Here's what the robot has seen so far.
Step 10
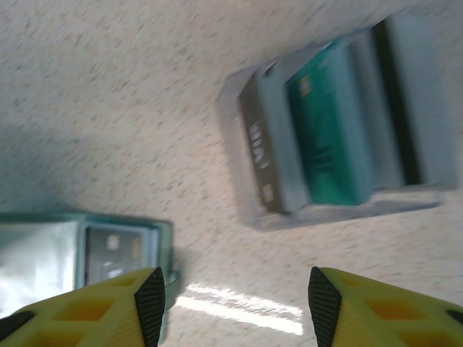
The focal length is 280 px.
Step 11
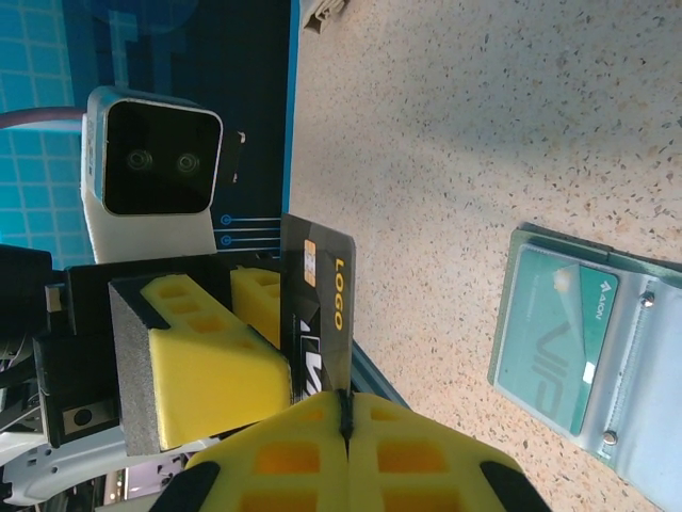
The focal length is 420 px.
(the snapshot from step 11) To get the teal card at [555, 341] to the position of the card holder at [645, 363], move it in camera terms 2 centimeters to the right, 0 centimeters down and 4 centimeters back.
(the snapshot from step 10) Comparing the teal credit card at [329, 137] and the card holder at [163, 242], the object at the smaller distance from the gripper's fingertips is the teal credit card.
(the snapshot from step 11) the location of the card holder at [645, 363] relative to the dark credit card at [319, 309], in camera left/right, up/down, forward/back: 14 centimeters to the right, 3 centimeters down and 8 centimeters forward
